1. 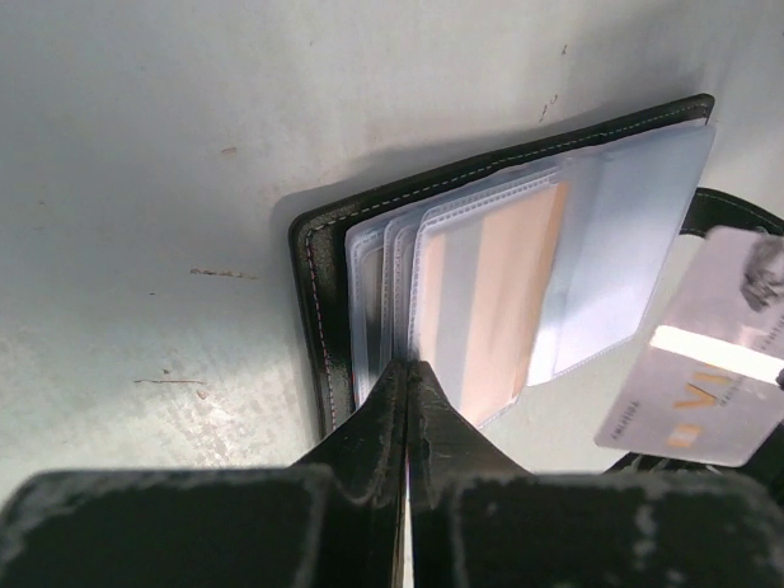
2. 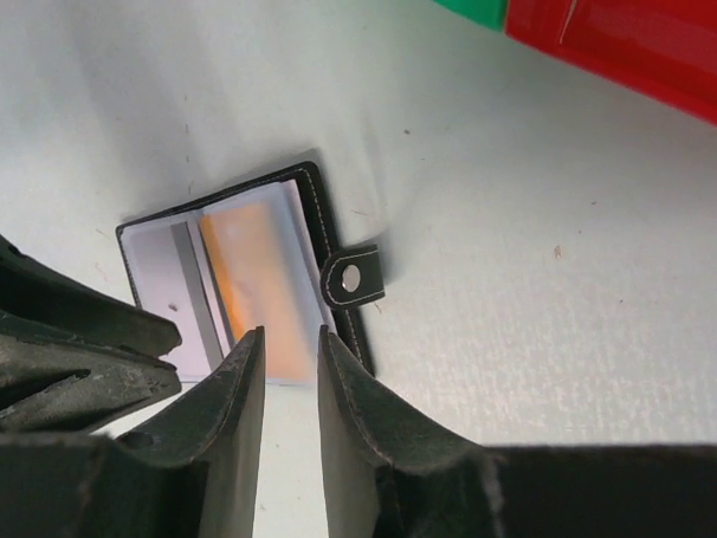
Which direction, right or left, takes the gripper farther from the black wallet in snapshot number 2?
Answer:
Right.
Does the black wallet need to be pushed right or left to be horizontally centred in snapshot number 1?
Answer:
Left.
